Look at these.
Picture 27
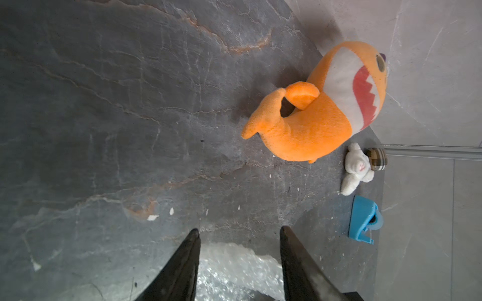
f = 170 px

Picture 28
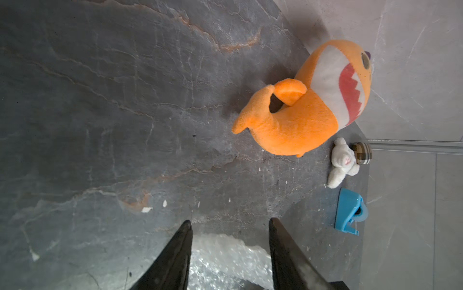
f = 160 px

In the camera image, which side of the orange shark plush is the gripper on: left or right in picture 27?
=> left
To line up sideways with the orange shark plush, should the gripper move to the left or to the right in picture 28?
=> right
